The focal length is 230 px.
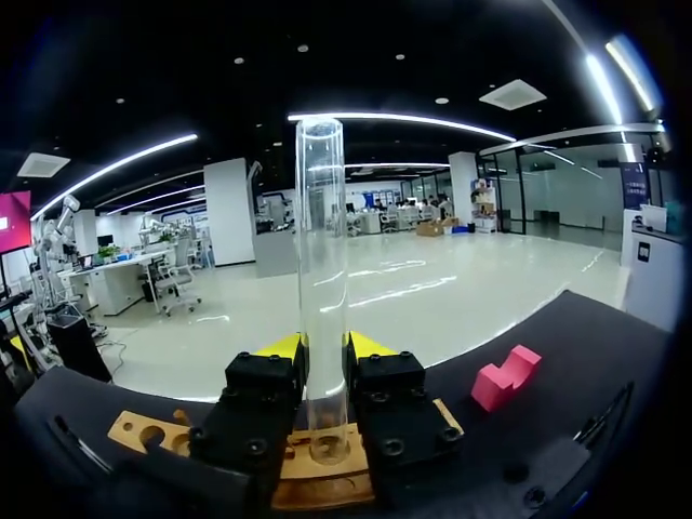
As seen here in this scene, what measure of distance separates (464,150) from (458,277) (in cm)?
433.6

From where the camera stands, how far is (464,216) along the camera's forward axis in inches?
210.76

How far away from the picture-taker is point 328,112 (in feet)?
11.522

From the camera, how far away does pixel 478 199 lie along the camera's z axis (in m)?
4.963

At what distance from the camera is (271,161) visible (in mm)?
5040

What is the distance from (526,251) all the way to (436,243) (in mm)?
2055

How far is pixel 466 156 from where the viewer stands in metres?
5.084

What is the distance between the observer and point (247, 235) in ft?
15.569

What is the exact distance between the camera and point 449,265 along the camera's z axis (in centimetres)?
326.8

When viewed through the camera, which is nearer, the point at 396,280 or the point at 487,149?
the point at 396,280

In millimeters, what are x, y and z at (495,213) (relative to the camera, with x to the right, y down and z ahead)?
(4091, -962, 4604)

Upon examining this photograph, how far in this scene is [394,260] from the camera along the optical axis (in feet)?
12.666

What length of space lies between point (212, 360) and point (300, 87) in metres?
3.535

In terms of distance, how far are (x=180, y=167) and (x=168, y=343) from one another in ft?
14.016

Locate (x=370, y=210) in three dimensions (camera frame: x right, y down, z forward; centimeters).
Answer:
(94.3, -103.3, 556.4)

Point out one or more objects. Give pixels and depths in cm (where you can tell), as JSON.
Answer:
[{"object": "pink block", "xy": [506, 378], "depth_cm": 15.2}, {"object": "test tube", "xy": [321, 270], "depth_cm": 9.2}, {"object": "wooden rack", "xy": [142, 430]}]

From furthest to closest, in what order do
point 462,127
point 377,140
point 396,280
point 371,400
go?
point 377,140, point 462,127, point 396,280, point 371,400

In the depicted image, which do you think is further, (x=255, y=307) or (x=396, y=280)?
(x=396, y=280)
